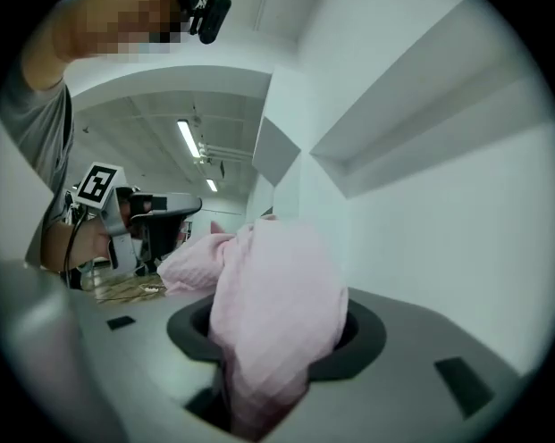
Of the two, the spot at <194, 169> and the spot at <206, 196>, which is closest to the camera? Format: JSON
Answer: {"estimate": "spot at <194, 169>"}
please estimate depth for the spot at <262, 142>
Report lengths in metres. Format: JSON
Answer: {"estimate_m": 0.61}
The spot at <224, 168> — depth (metres)? Format: JSON
Answer: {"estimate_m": 3.64}
I'd like to know the distance between the spot at <194, 169> and the spot at <308, 140>. Report lengths in metres. Format: JSON
Answer: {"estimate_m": 4.66}
In terms of depth, which comes first from the camera: the spot at <308, 140> or the spot at <243, 131>? Format: JSON
Answer: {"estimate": "spot at <308, 140>"}
Would you say the spot at <201, 136> sits under 1 metre away from the camera? Format: JSON
Answer: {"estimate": false}
